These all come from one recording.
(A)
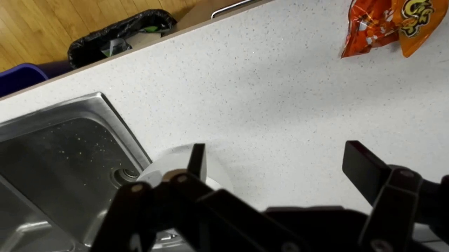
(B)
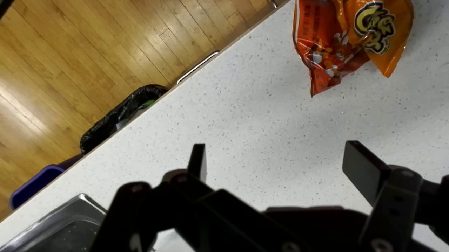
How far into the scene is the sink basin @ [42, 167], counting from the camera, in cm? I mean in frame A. around 73.4 centimeters
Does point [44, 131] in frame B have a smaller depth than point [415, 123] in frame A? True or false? false
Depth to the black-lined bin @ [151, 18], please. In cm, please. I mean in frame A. around 77.7 centimeters
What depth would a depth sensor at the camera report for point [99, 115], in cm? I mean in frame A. around 49.7 centimeters
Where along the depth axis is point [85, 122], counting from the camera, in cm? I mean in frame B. around 144.0 centimeters
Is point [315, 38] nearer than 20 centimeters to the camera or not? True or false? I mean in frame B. false
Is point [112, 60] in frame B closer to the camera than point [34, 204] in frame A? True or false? false
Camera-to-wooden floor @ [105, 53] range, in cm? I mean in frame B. around 124.1 centimeters
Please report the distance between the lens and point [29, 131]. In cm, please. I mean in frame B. around 151.7 centimeters
